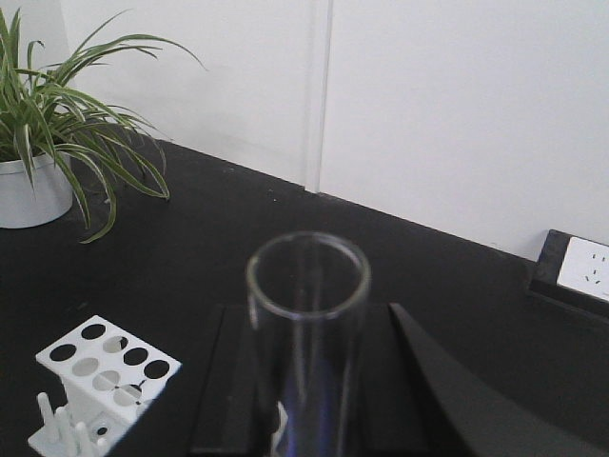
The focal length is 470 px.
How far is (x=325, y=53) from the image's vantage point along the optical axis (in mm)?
838

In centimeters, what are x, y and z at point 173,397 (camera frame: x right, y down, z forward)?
(-2.2, 3.1, 8.1)

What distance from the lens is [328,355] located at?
8.3 cm

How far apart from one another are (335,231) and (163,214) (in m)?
0.317

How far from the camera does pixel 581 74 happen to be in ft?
2.138

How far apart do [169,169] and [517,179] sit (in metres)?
0.685

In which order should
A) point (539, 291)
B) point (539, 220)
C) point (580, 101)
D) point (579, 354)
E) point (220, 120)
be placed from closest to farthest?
point (579, 354) → point (580, 101) → point (539, 291) → point (539, 220) → point (220, 120)

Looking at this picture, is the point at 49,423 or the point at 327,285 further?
the point at 49,423

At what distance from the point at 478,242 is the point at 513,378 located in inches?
11.90

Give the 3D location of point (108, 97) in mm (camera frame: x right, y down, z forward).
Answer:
(-498, -296, 1203)

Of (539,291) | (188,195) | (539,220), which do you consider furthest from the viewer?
(188,195)

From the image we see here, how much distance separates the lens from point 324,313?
0.081 m

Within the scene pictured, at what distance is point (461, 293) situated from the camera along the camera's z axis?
714 mm

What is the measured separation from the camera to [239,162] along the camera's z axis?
1060 mm

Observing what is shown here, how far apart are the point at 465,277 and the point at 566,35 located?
372mm

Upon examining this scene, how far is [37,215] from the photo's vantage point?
2.613ft

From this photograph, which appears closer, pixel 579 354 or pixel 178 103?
pixel 579 354

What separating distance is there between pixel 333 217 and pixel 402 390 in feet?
2.622

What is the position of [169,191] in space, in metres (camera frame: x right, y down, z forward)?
(-0.268, -0.044, 0.939)

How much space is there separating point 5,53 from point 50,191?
0.226 m

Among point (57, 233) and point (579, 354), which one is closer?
point (579, 354)

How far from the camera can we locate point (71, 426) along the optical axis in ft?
1.592

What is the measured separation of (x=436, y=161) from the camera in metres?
0.814
